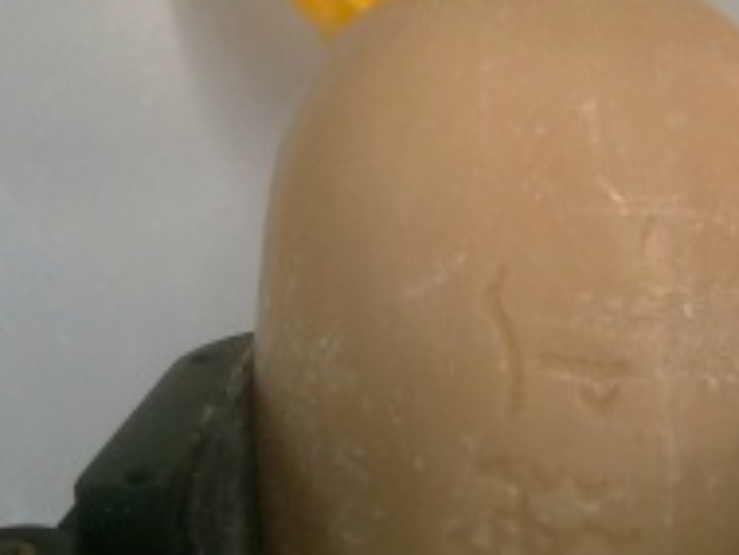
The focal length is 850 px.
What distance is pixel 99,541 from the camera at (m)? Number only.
0.07
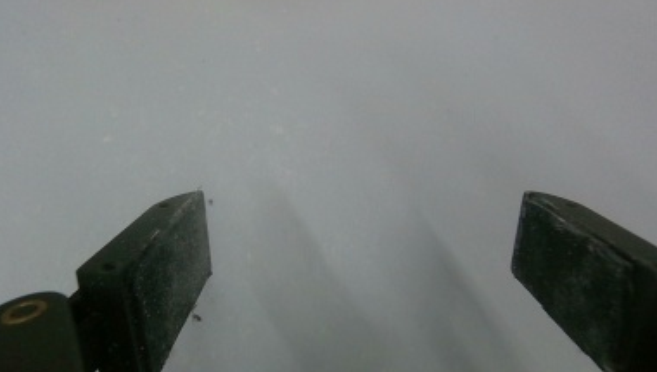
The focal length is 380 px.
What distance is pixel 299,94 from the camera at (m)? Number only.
0.15
